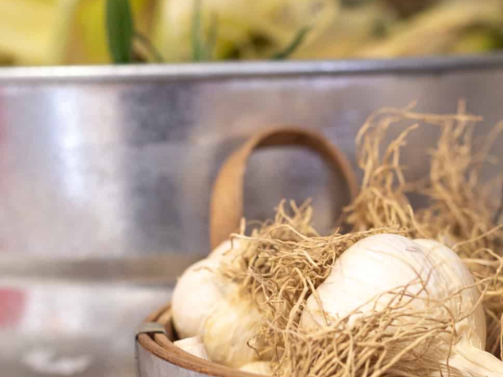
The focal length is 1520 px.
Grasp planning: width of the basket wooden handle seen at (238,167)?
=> 0.062 m.
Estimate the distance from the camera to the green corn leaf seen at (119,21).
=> 0.751 m.
